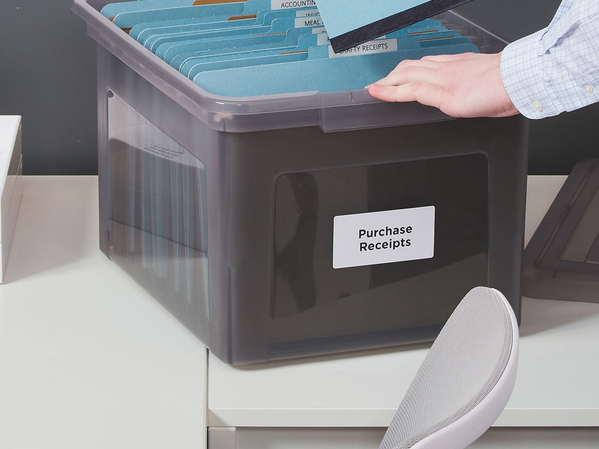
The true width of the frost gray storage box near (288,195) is 0.4 m.
